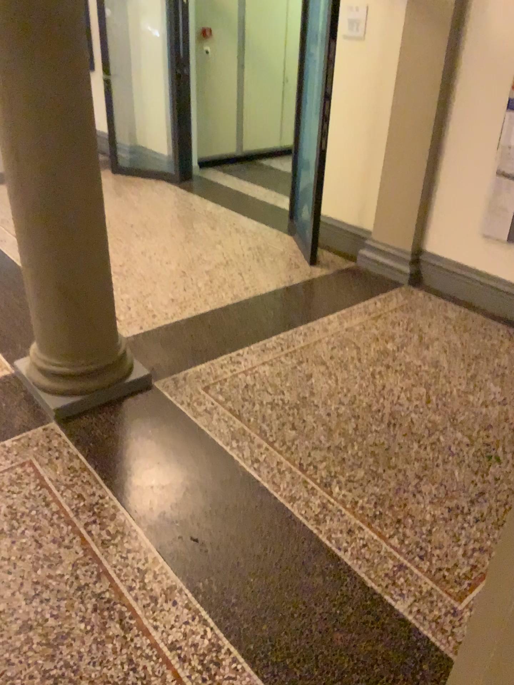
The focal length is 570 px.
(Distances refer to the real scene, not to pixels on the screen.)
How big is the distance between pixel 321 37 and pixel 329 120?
2.02 feet

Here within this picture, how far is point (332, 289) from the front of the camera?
13.8 feet

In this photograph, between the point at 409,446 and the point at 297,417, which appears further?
the point at 297,417

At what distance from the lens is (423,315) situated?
3863 mm

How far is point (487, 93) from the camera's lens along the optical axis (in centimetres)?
352

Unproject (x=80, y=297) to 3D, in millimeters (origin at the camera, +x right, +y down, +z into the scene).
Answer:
(-820, -178, 2678)

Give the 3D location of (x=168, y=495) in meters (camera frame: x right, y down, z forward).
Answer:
(-0.36, 0.66, 2.36)

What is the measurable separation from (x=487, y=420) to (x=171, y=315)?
199cm

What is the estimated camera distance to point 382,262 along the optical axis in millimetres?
4418

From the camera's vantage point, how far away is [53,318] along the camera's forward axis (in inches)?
105

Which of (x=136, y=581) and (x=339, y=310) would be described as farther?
(x=339, y=310)

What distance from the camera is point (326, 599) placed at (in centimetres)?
195

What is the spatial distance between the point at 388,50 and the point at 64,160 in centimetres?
262

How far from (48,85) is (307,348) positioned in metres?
1.94

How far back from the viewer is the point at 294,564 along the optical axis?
2.08 meters

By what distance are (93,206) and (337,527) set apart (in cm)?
172

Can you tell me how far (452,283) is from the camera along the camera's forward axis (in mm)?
4086

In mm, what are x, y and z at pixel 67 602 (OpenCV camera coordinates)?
(-631, 892, 1915)

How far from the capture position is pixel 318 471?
2496 millimetres

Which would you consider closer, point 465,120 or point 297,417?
point 297,417

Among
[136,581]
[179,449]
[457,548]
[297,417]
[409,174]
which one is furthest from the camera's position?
[409,174]

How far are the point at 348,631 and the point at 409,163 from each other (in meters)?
3.19

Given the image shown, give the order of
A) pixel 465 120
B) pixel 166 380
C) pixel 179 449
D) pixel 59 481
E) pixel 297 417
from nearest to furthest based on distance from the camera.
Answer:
1. pixel 59 481
2. pixel 179 449
3. pixel 297 417
4. pixel 166 380
5. pixel 465 120
